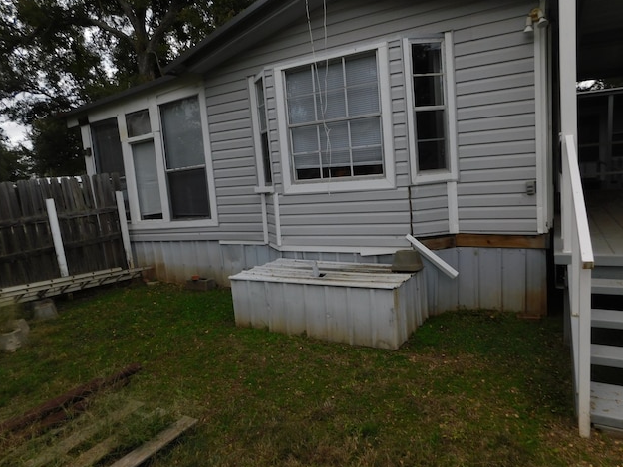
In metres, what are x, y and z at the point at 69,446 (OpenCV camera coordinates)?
(-1.56, 1.37, 2.66)

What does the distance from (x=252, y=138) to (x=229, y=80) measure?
94 centimetres

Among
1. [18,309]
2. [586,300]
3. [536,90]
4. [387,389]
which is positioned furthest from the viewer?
[18,309]

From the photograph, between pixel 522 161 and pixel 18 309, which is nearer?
pixel 522 161

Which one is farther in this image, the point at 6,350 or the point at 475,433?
the point at 6,350

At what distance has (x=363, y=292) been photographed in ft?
12.8

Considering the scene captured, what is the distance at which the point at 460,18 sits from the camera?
4.28 m

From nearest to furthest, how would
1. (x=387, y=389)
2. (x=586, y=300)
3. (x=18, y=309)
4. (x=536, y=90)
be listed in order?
(x=586, y=300)
(x=387, y=389)
(x=536, y=90)
(x=18, y=309)

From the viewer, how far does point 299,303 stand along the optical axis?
433cm

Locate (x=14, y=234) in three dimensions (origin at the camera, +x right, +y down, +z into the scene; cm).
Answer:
(-444, 1, 616)

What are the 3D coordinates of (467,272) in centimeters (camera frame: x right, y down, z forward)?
(176, 44, 466)

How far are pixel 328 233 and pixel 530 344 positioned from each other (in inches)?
97.4

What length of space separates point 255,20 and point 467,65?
259cm

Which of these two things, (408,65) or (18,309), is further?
(18,309)

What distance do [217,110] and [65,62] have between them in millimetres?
12002

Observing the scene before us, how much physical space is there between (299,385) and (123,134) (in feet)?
19.9

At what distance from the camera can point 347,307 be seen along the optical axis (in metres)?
4.01

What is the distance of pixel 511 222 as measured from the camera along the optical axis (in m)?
4.35

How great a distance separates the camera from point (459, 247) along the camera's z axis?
4.64 metres

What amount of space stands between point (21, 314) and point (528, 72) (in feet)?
22.8

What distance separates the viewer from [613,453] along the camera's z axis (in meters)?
2.31

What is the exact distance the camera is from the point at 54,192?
6.60m

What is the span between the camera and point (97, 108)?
7676mm
